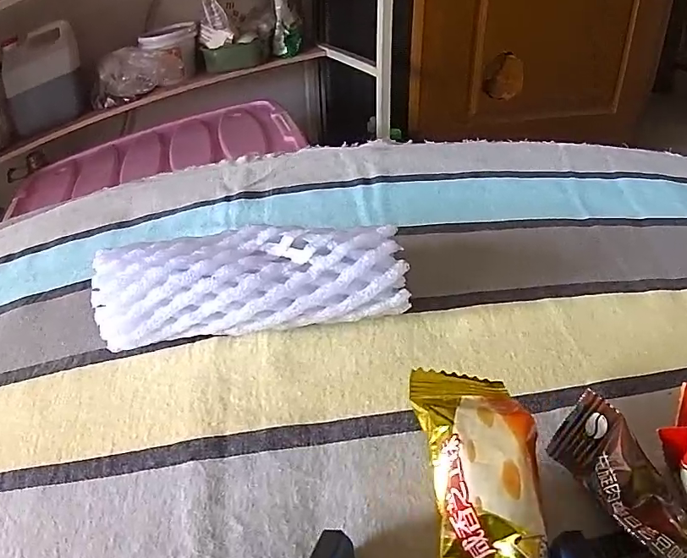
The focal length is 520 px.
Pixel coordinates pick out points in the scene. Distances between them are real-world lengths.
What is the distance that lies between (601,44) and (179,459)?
1.40 m

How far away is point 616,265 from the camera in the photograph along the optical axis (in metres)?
0.20

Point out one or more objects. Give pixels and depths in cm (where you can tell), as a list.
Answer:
- white foam net sleeve (250, 283)
- gold wrapper (495, 537): 9.0 cm
- striped tablecloth (122, 459): 14.5 cm

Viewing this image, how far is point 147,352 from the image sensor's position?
181mm

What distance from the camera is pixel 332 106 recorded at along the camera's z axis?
1220mm

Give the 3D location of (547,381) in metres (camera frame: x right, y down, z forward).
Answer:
(0.065, 0.032, 0.154)

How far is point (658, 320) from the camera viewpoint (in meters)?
0.17

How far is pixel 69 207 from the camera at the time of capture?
0.942 ft

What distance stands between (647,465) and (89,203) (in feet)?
1.01

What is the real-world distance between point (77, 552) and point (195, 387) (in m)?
0.07

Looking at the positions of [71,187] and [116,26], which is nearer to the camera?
[71,187]

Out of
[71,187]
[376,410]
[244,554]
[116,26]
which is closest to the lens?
[244,554]

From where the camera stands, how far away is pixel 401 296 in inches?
6.61

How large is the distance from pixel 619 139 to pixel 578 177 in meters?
1.33

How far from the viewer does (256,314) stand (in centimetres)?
16.8

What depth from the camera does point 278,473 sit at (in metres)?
0.14

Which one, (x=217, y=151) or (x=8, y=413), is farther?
(x=217, y=151)

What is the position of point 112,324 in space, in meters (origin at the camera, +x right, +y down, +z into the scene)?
(-0.080, 0.011, 0.168)
